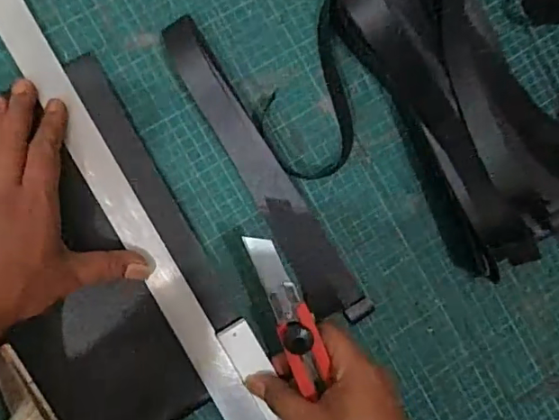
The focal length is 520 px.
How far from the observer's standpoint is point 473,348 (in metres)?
0.463

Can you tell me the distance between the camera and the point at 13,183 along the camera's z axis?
33.4 centimetres

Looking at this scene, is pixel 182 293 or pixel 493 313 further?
pixel 493 313

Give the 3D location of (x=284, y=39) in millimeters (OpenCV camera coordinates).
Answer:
(2, -140, 424)

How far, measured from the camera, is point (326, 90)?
43.1 centimetres

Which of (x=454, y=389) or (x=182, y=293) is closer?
(x=182, y=293)

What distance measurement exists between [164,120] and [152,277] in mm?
122

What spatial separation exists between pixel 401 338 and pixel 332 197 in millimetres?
134

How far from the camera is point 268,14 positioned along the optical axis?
0.421m

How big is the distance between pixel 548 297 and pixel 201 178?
1.073 feet

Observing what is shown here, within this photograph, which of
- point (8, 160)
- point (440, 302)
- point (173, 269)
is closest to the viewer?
point (8, 160)

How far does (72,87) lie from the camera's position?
38.0cm

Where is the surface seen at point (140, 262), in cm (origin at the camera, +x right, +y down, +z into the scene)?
(-10.6, 4.0, 38.6)

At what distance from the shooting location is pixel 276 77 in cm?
42.3

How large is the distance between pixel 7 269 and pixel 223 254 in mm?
158

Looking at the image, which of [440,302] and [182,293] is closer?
[182,293]

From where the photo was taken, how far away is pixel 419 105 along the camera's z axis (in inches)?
17.38

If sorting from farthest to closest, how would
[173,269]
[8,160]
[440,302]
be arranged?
[440,302] → [173,269] → [8,160]

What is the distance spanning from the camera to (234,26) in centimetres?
41.6

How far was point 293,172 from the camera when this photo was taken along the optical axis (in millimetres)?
421

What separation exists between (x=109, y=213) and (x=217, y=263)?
0.092 metres

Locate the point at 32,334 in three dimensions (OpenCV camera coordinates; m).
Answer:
(-0.180, 0.091, 0.366)

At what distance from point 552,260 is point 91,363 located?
0.400m
